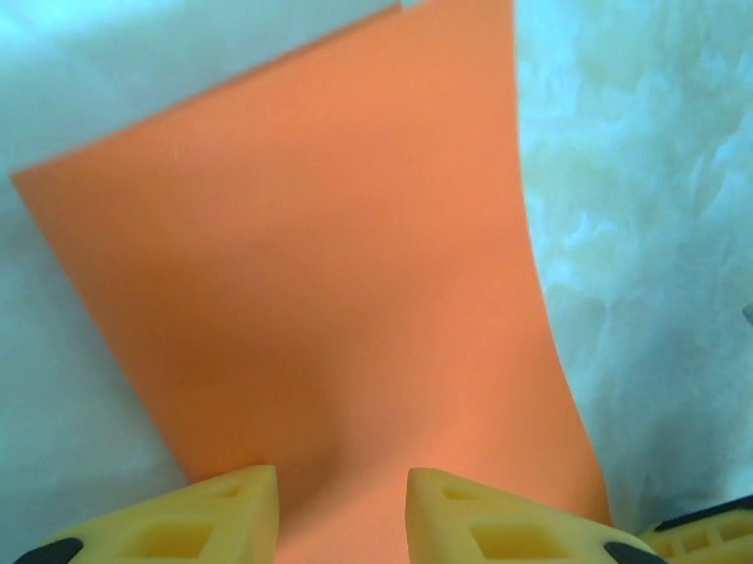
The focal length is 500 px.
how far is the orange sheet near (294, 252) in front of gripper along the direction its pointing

~2.6 cm

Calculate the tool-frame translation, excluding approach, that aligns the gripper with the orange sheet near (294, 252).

1.0 cm left, 3.8 cm up

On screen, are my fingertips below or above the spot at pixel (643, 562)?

Above

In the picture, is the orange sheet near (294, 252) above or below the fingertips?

Above

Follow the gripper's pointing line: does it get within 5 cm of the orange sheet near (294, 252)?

Yes

